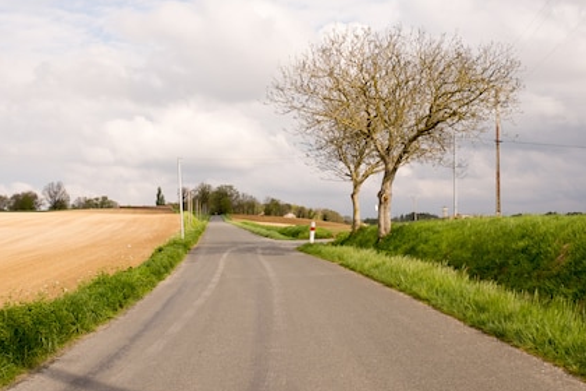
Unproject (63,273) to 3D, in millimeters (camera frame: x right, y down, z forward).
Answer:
(-8529, 2884, 22859)

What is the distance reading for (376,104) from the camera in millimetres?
27774

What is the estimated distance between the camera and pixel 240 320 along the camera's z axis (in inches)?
393

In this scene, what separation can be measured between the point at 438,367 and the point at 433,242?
15.9m

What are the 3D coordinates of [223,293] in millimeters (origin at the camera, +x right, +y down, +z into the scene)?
(-1548, 2212, 13759)

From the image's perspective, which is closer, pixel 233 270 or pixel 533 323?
pixel 533 323

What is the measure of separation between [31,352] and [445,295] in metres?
7.53

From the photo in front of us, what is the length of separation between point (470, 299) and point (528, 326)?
2626mm

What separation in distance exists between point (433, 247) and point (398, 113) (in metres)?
7.82

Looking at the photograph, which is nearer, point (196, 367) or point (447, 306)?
point (196, 367)

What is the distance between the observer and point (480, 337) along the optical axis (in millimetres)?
8455

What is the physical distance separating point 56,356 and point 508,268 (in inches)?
428

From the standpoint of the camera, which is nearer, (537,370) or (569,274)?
(537,370)

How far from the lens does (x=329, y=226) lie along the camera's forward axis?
7648cm

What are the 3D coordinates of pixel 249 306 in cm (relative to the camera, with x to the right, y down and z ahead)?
(-83, 210, 1160)

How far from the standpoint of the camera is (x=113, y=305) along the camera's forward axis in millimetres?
11704

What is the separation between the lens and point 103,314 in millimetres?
10796

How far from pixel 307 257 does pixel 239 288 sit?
38.8ft

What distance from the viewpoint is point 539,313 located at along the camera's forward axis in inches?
352

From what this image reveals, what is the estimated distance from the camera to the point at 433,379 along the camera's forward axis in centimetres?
607

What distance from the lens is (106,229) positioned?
63.8 metres

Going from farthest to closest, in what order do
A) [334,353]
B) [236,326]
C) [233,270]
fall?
[233,270] → [236,326] → [334,353]

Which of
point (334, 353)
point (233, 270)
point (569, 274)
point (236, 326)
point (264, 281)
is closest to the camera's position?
point (334, 353)
